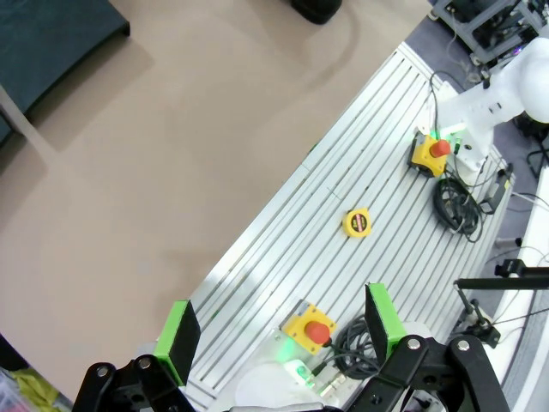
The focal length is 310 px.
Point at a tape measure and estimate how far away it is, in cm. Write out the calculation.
Pixel: (357, 221)
Opposite edges: (356, 209), (356, 237)
Size in pixels = 237 − 209 = 28 px
Actual size ≈ 5.9 cm
Distance = focal length × actual size / size in pixels = 310 × 5.9 / 28 = 65.3 cm
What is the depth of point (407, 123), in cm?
73.1
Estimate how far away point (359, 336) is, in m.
0.613
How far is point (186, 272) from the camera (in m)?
0.427
